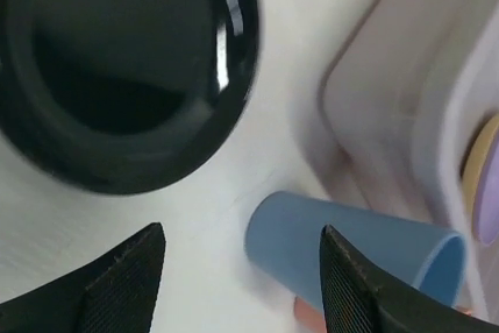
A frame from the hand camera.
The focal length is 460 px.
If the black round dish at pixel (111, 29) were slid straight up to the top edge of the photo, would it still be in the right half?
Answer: no
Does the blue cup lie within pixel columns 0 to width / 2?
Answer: no
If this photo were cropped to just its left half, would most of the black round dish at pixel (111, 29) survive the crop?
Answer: yes
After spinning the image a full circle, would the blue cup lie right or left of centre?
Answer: right
